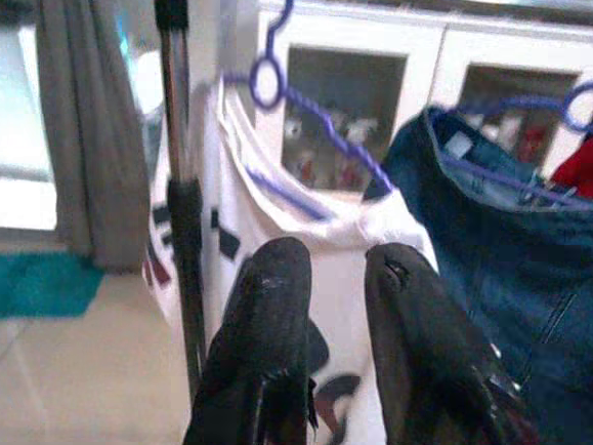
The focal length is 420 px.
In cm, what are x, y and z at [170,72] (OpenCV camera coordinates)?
(-10.0, -12.0, 33.9)

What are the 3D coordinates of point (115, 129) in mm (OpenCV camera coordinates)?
(-471, -241, 1106)

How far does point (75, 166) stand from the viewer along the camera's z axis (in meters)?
1.145

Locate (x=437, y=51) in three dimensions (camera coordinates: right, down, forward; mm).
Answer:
(283, -341, 834)

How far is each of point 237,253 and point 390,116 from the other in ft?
1.967

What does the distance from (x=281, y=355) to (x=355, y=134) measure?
0.894m

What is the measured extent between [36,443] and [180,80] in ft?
2.975

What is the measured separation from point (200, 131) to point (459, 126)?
0.240 metres

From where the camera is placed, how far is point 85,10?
0.976 metres

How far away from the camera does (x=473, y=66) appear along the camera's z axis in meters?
0.843

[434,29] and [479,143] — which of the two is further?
[434,29]

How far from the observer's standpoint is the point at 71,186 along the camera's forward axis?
3.840 ft

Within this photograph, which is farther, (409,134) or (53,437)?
(53,437)

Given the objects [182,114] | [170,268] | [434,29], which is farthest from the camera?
[434,29]

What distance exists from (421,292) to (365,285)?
1.1 centimetres

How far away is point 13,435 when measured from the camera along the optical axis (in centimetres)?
89.2

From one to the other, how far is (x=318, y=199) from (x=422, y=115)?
13.4cm

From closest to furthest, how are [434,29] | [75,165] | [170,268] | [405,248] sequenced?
[405,248], [170,268], [434,29], [75,165]

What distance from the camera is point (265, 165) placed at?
389 mm

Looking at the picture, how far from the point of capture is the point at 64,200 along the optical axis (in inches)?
47.19

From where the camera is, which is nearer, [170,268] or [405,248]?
[405,248]

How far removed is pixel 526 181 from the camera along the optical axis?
383 millimetres

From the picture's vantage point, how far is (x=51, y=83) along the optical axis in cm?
106.7
